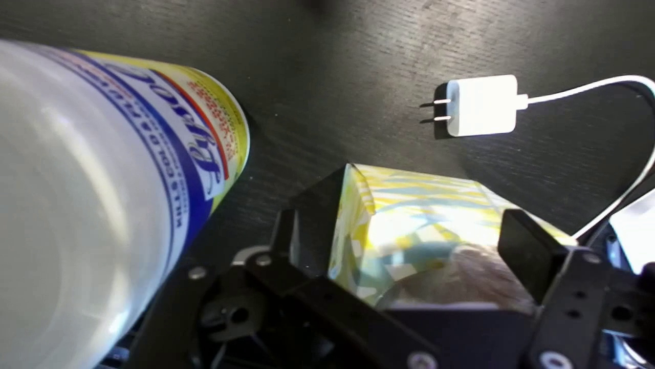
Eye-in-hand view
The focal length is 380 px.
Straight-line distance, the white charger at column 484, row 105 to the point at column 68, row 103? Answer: ~10.3 inches
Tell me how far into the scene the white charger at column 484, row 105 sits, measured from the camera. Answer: ~11.0 inches
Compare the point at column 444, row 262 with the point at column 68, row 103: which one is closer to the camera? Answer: the point at column 68, row 103
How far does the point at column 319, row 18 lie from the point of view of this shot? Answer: ~10.9 inches
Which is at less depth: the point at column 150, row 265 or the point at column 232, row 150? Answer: the point at column 150, row 265
